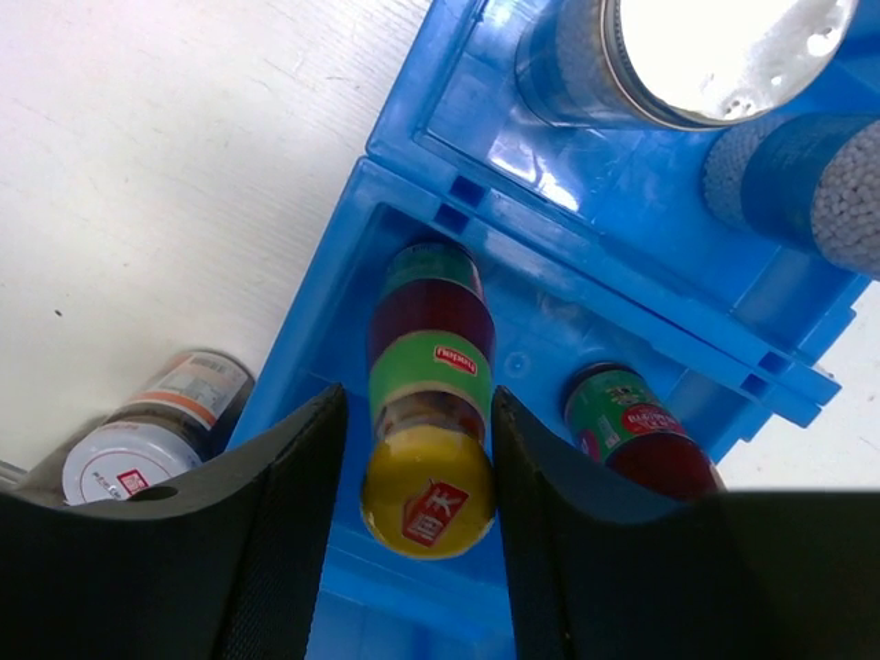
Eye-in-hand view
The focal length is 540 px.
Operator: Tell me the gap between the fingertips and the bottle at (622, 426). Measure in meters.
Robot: About 0.146 meters
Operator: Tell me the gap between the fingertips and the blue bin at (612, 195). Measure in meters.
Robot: About 0.194 meters
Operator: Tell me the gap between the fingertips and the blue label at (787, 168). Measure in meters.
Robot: About 0.183 meters
